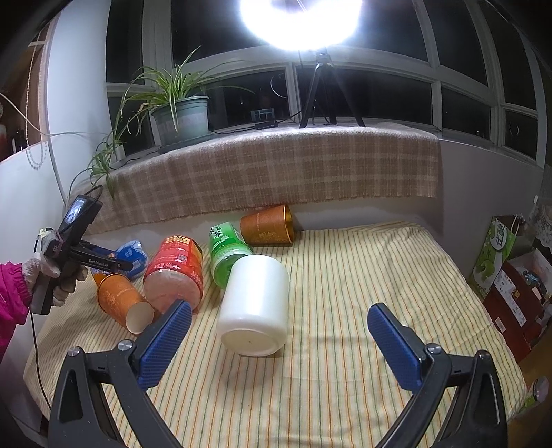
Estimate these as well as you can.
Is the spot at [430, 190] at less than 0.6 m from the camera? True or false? True.
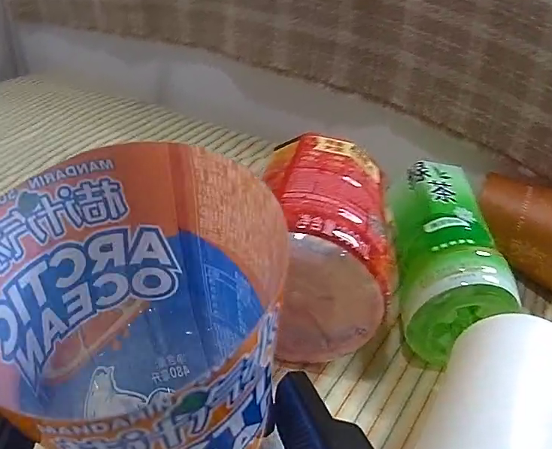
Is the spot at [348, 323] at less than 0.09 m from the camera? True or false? False.
